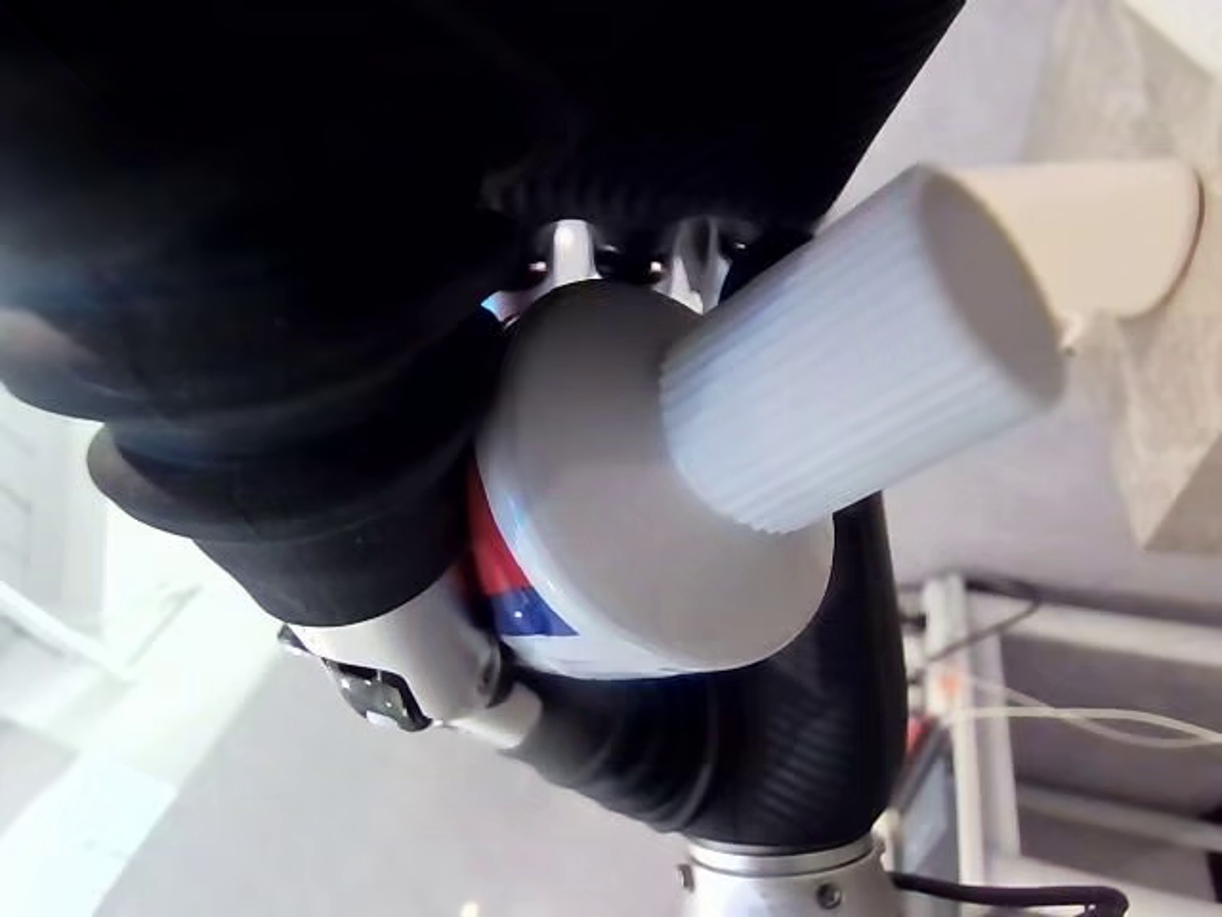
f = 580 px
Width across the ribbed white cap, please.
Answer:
0.037 meters
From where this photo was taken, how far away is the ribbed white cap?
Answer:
0.076 meters
